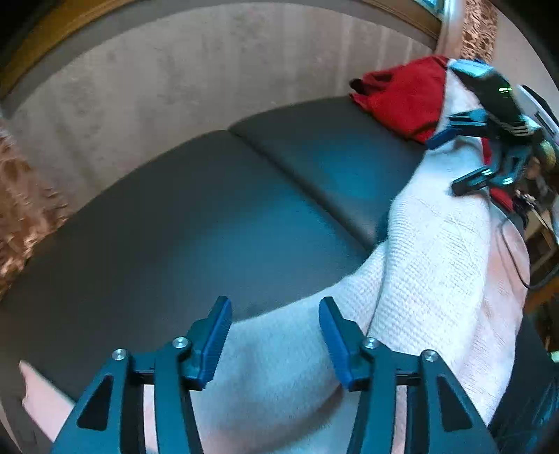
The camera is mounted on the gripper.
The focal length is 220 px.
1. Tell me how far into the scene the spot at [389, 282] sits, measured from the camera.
Close to 4.7 inches.
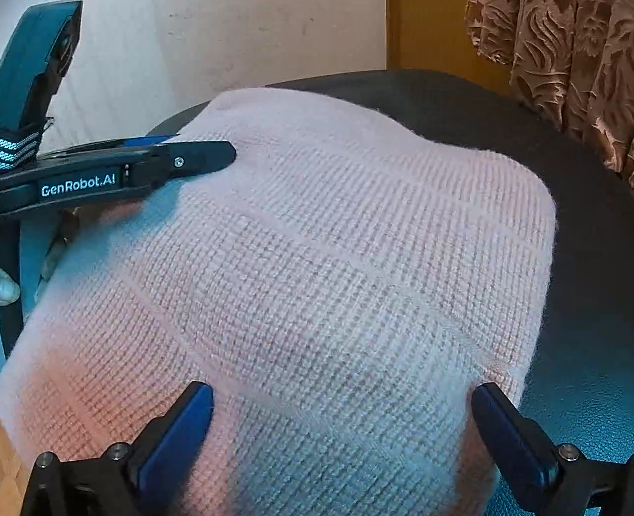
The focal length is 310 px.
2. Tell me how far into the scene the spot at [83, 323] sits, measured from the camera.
Close to 5.2 inches.
